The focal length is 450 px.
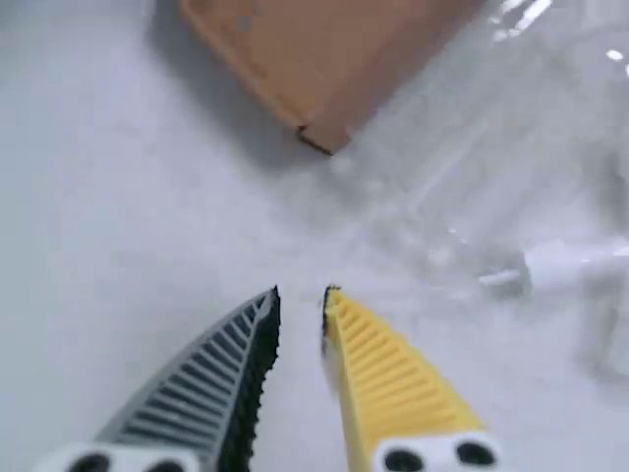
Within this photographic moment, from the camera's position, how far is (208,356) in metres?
0.102

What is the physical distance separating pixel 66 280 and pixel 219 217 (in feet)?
0.327

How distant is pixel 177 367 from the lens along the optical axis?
3.86 inches

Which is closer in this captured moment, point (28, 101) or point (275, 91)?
point (275, 91)

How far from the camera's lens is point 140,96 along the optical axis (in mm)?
233

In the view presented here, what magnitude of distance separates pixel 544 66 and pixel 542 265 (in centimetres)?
8.3

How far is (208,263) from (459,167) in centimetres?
12.9

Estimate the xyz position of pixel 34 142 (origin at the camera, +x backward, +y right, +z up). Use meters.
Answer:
(-0.249, -0.152, 0.051)

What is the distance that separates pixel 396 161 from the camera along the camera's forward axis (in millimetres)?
203

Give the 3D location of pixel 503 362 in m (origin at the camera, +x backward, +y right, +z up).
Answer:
(-0.195, 0.085, -0.056)

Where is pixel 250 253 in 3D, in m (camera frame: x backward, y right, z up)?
(-0.221, -0.029, -0.009)

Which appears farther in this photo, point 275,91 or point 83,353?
point 83,353

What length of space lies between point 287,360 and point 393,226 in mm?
83

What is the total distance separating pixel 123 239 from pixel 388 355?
0.184m

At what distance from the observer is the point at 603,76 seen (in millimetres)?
181

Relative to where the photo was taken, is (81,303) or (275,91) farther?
(81,303)

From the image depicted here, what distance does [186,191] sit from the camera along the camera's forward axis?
0.228 m

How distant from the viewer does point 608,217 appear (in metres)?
0.182

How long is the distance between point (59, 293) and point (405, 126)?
20.7 cm

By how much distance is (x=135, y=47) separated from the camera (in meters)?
0.233

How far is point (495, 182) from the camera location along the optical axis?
193 millimetres
